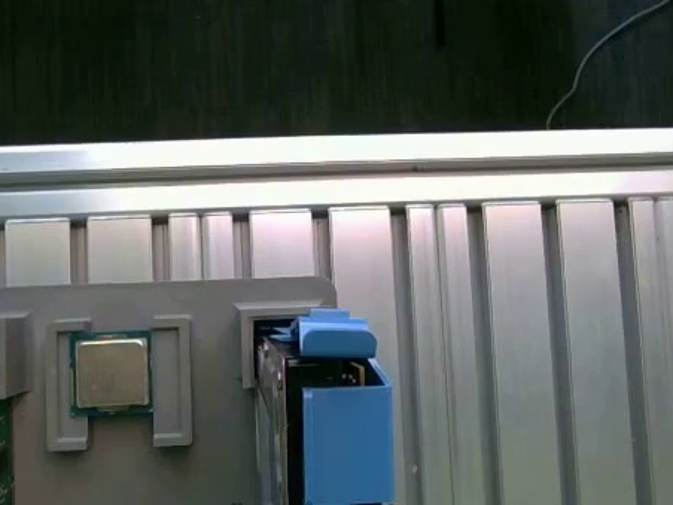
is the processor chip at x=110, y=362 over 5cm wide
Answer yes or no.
No.

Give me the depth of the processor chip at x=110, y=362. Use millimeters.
262

